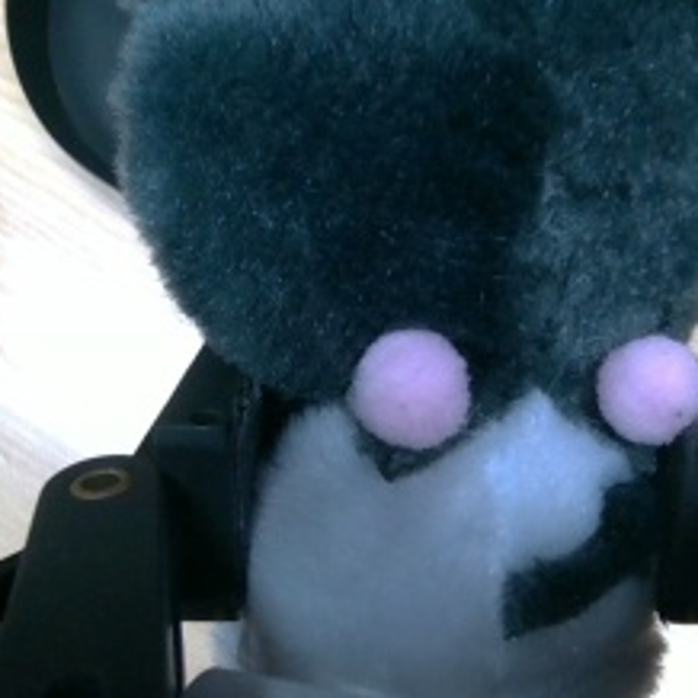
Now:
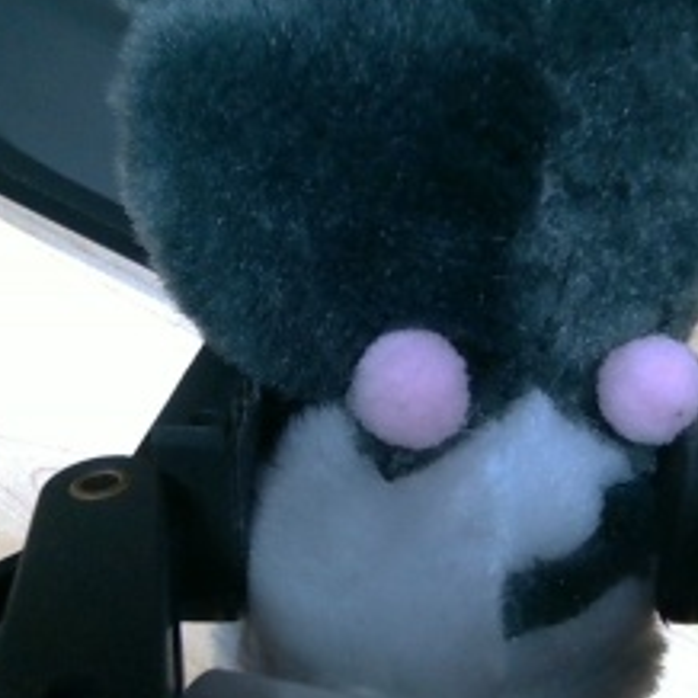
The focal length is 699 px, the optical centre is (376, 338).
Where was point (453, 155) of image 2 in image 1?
moved
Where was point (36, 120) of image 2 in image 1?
hidden
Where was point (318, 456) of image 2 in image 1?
moved
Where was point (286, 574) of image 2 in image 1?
moved
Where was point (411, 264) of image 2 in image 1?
moved
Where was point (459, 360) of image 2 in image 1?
moved
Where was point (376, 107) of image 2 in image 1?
moved
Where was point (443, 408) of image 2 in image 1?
moved
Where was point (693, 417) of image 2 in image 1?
on the gripper
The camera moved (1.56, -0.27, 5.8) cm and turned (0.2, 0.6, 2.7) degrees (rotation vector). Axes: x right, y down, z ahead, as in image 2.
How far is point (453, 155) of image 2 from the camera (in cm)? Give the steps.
Same point in image 1: it moved, so can't triangulate
Depth ~ 6.7 cm
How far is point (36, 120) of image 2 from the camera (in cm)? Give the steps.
Same point in image 1: hidden, so can't triangulate
Depth ~ 23.6 cm
